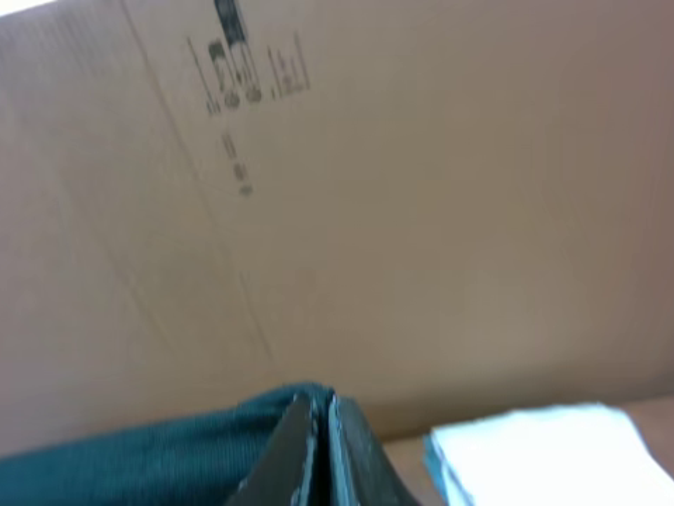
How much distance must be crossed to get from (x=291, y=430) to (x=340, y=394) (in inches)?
27.16

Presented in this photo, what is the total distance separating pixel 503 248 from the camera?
604 millimetres

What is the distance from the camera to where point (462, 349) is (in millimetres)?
699

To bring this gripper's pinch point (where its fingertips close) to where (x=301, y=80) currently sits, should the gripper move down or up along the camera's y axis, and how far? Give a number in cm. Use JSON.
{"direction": "up", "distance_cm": 21.3}

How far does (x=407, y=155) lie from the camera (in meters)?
0.524

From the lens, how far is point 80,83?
45.3cm

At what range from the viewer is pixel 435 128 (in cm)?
51.0

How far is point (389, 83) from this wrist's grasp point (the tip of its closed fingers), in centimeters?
44.4

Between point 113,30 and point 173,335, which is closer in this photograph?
point 113,30

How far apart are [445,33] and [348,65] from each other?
10.2cm

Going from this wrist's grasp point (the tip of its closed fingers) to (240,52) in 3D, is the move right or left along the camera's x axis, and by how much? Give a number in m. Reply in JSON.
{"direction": "left", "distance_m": 0.093}

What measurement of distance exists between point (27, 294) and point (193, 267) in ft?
0.750

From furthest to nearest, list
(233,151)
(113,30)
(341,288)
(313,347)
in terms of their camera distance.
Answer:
(313,347) → (341,288) → (233,151) → (113,30)

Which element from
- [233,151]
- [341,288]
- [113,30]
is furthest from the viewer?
[341,288]

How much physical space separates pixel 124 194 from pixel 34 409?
44.6 cm

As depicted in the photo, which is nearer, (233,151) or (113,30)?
(113,30)

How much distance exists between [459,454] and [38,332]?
2.028 feet

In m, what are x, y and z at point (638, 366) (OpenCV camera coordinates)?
(0.487, 0.183, 0.746)

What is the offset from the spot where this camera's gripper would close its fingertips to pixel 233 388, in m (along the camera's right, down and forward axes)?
(-0.159, 0.179, 0.617)

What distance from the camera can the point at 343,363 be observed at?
0.697 meters

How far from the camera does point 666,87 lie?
19.88 inches

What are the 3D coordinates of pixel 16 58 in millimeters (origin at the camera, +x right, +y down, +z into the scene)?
(-317, -192, 435)

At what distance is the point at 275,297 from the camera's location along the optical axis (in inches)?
24.39

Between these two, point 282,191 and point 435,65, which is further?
point 282,191

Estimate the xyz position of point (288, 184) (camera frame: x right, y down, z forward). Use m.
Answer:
(-0.057, -0.080, 0.532)

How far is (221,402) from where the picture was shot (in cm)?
72.9

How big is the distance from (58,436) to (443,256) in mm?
702
